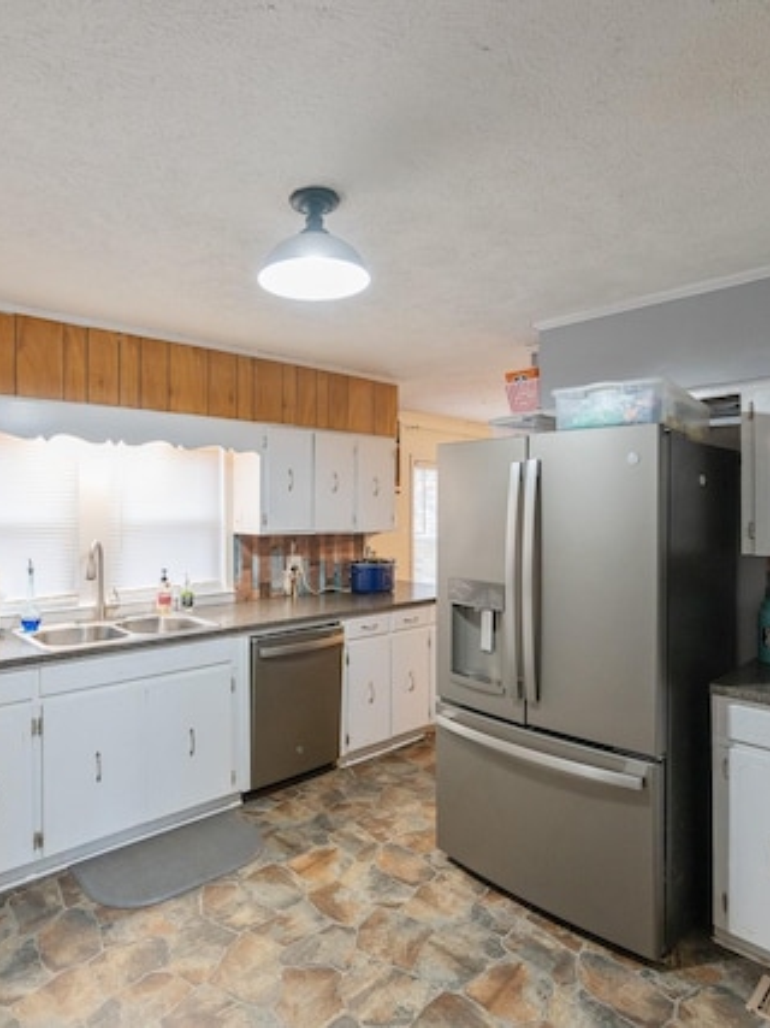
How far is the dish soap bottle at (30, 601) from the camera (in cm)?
310.5
